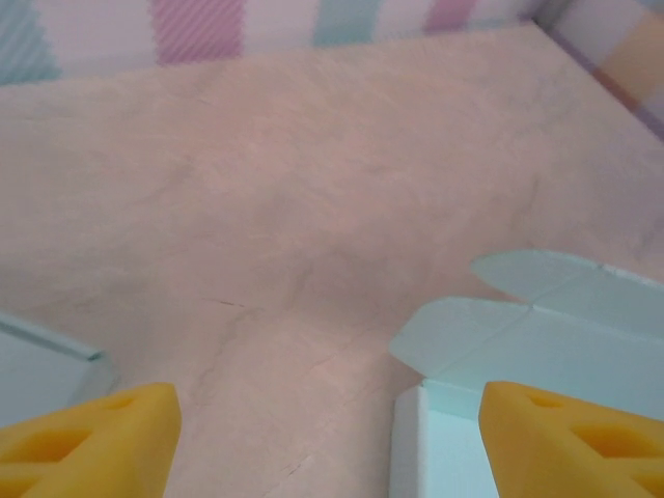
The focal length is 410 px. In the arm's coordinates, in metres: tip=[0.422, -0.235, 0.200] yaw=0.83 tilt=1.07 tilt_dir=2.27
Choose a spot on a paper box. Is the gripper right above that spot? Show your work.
Paper box: pixel (582, 337)
Going straight down, the gripper lands at: (258, 478)
Gap right in the picture ≈ 0.127 m
Gap up in the picture ≈ 0.045 m
Picture right, in the arm's axes = (cos(yaw), sin(yaw)) = (cos(0.83), sin(0.83)) = (0.675, 0.738)
Picture up, in the arm's axes = (-sin(yaw), cos(yaw)) = (-0.738, 0.675)
Move = gap right × picture right + gap up × picture up = 0.127 × (0.675, 0.738) + 0.045 × (-0.738, 0.675) = (0.053, 0.124) m
Goal = tip + move = (0.422, -0.235) + (0.053, 0.124) = (0.475, -0.111) m
Distance to move = √(0.053² + 0.124²) = 0.135 m
Lined up (within 0.02 m)? 0.135 ≥ 0.02, so no
